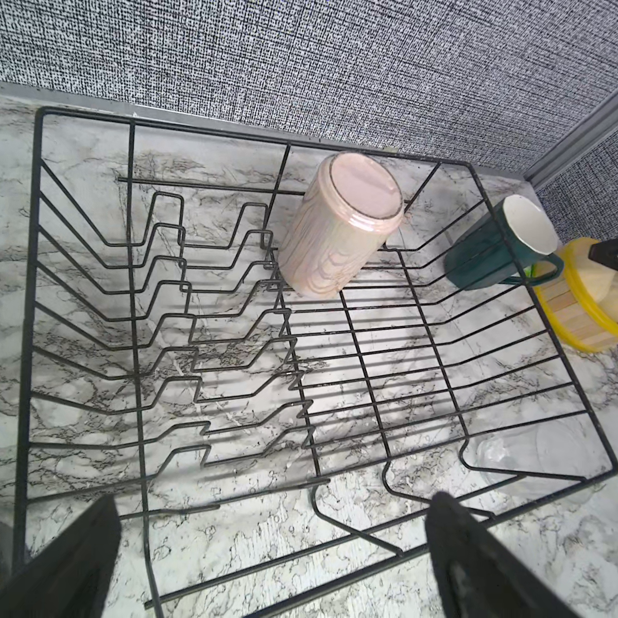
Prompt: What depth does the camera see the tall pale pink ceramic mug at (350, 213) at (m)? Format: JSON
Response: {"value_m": 0.277}

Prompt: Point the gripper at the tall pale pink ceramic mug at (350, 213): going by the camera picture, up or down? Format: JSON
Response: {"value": "up"}

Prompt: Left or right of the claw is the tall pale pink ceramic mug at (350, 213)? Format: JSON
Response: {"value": "right"}

